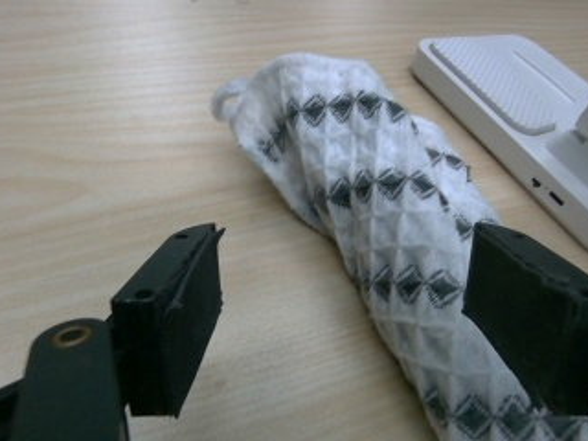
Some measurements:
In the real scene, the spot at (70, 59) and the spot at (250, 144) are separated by 12.0 cm, point to point.
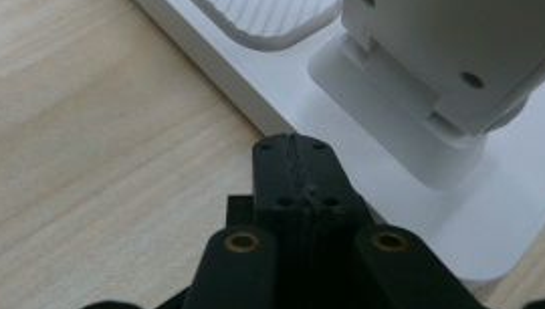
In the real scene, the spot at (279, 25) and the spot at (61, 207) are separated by 7.3 cm, point to point.
